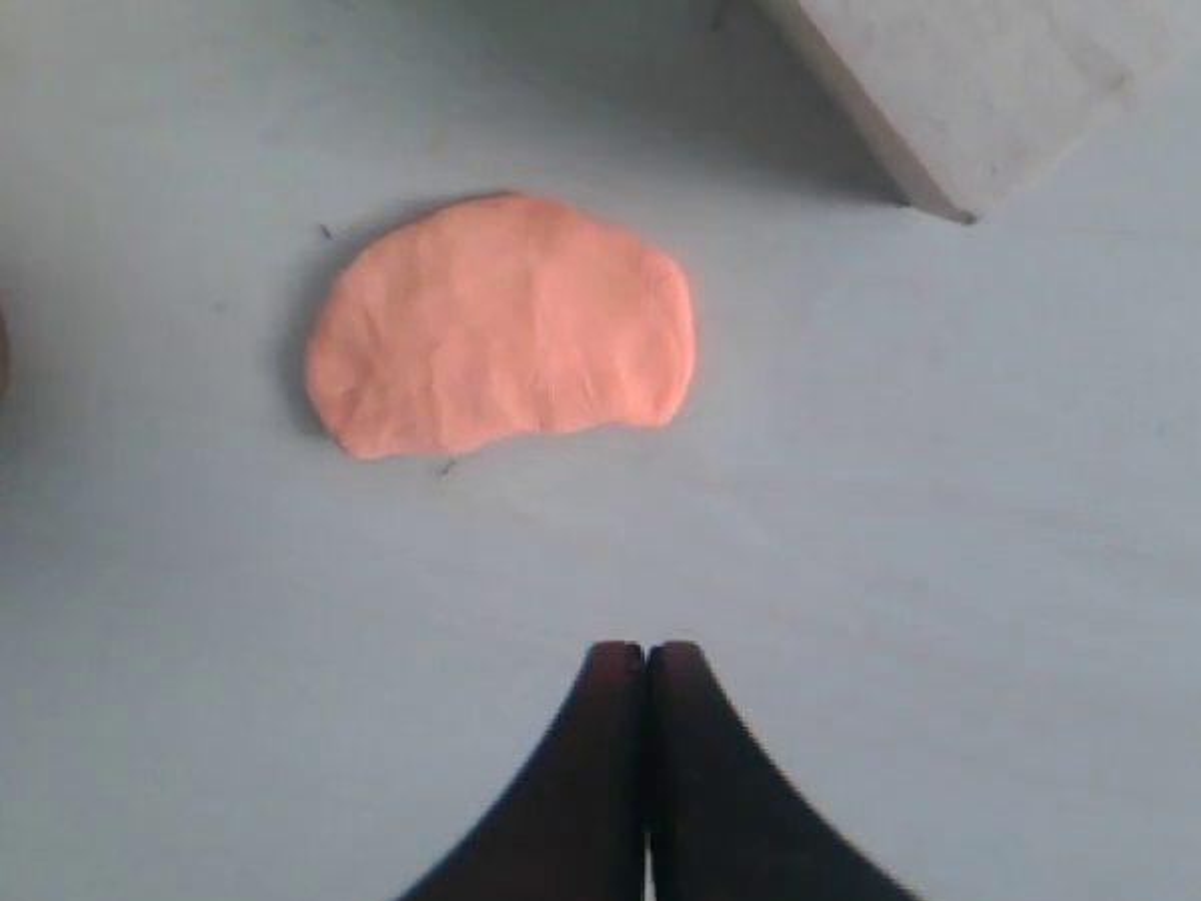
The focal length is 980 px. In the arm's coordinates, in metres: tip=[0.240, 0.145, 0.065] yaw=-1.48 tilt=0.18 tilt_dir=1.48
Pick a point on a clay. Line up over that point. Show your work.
Clay: pixel (509, 315)
Where the gripper would land: (713, 486)
Offset right in the image ≈ -0.038 m
Offset up in the image ≈ 0.034 m
Image right, in the arm's axes = (cos(yaw), sin(yaw)) = (cos(-1.48), sin(-1.48)) = (0.091, -0.996)
Image up, in the arm's axes = (-sin(yaw), cos(yaw)) = (0.996, 0.091)
Move = offset right × image right + offset up × image up = -0.038 × (0.091, -0.996) + 0.034 × (0.996, 0.091) = (0.030, 0.041) m
New position = tip + move = (0.240, 0.145) + (0.030, 0.041) = (0.270, 0.186) m
Length of the move = √(0.030² + 0.041²) = 0.051 m
Lined up before the move (within 0.02 m)? 0.051 ≥ 0.02, so no
